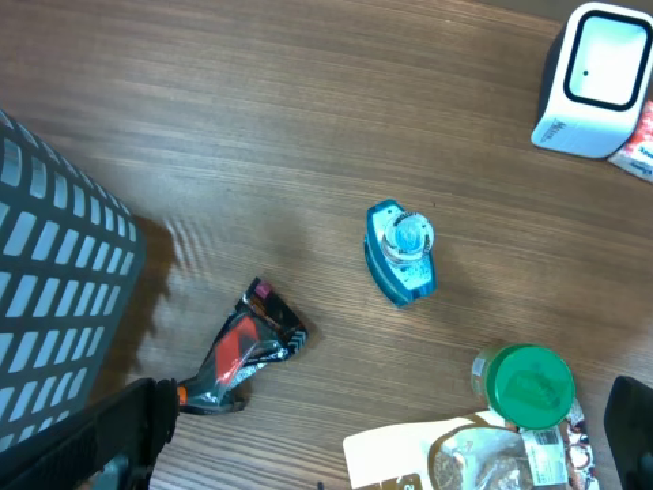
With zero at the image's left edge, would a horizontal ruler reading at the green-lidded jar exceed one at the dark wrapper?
yes
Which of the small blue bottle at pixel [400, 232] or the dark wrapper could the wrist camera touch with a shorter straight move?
the small blue bottle
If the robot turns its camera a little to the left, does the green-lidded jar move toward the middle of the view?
no
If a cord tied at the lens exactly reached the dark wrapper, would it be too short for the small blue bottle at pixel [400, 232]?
no
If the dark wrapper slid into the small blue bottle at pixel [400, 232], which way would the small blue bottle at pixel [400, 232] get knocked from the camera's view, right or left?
right
